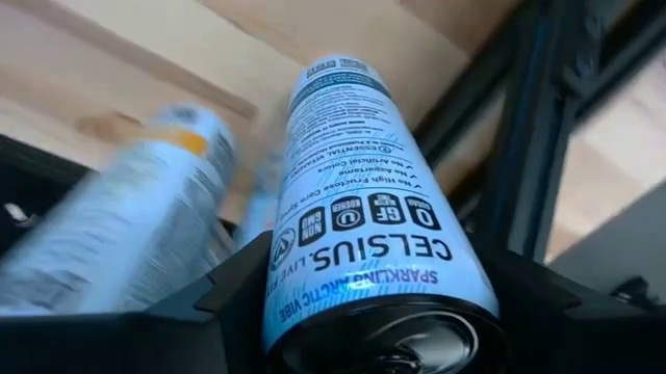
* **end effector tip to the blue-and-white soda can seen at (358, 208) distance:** 0.036m
